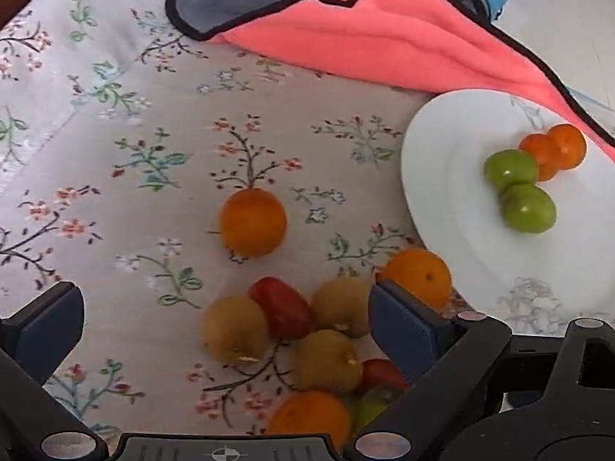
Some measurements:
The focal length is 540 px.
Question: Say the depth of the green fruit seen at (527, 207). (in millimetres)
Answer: 266mm

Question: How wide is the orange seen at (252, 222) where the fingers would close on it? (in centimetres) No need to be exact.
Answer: 3cm

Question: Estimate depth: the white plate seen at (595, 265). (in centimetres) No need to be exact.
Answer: 27cm

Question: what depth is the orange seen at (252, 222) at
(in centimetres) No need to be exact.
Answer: 24cm

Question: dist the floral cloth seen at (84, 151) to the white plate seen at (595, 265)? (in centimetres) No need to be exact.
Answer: 31cm

